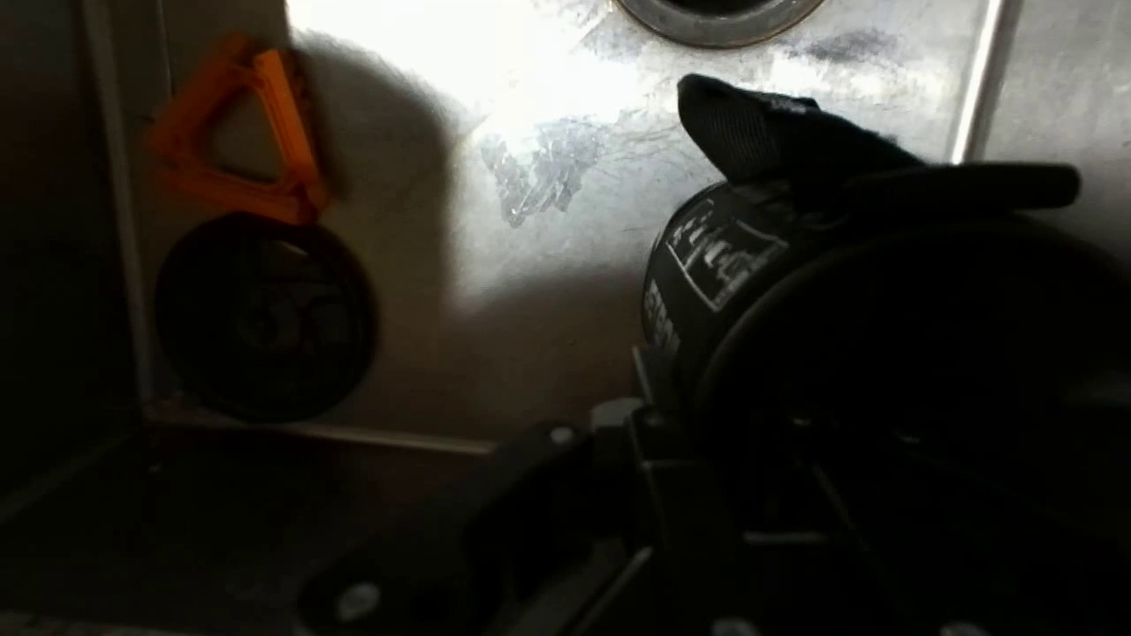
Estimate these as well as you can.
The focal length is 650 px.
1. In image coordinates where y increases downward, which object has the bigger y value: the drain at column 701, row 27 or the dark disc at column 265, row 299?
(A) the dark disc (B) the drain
A
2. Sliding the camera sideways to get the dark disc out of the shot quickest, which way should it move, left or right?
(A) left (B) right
B
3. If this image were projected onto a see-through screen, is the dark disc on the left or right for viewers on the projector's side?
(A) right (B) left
B
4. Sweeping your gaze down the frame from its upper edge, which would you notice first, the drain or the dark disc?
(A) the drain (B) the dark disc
A
